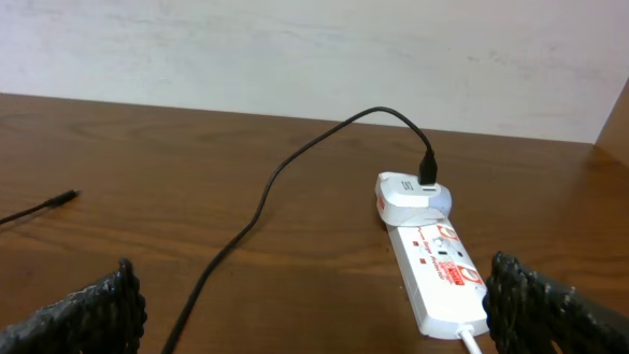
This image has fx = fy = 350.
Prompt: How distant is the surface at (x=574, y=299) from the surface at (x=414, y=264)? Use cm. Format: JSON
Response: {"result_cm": 24.5}

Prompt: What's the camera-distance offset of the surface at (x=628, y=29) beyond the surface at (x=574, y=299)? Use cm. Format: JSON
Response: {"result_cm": 48.0}

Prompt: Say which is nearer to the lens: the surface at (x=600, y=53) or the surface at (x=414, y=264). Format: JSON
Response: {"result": "surface at (x=414, y=264)"}

